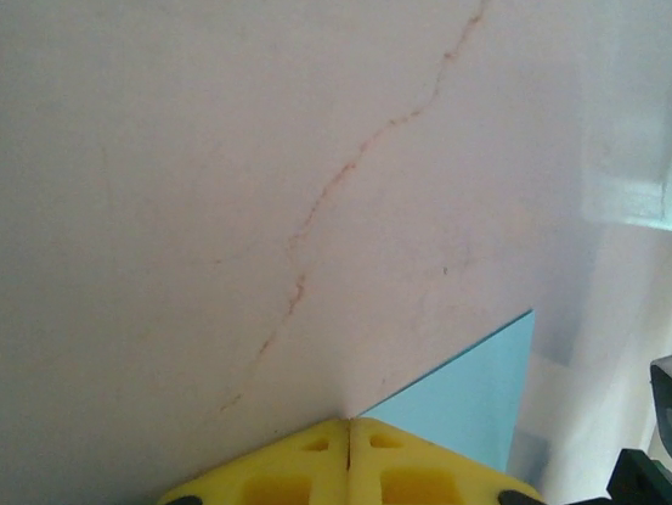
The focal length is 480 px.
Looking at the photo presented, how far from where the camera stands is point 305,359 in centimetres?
8.2

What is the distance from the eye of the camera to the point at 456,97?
0.095 metres

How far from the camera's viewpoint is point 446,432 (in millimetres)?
130

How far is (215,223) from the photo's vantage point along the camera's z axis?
0.206ft

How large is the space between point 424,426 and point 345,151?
3.03 inches

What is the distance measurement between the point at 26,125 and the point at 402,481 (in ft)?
0.216

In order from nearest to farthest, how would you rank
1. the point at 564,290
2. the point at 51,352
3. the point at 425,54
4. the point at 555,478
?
1. the point at 51,352
2. the point at 425,54
3. the point at 564,290
4. the point at 555,478

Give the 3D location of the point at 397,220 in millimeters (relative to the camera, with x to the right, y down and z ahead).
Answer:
(12, -6, 91)

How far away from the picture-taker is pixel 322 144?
2.86 inches

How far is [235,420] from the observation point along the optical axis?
7.3cm

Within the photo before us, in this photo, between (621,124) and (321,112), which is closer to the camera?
(321,112)

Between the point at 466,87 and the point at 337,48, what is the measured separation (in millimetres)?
37

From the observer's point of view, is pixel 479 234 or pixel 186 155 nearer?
pixel 186 155

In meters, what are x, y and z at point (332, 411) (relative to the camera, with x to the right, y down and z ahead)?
(-0.001, 0.030, 0.090)

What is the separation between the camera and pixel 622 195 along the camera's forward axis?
19.9 centimetres

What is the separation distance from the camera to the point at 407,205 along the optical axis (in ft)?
0.301

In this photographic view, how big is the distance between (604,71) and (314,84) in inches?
4.84

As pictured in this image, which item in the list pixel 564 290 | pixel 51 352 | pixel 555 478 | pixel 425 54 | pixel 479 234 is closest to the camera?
pixel 51 352

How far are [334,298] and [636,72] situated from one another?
0.158 m

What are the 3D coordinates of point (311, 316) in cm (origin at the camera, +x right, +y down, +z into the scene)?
(-0.4, 1.1, 8.0)

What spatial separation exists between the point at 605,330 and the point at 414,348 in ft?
0.582

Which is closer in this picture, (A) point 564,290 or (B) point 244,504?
(B) point 244,504

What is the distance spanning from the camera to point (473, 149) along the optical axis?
10.4cm
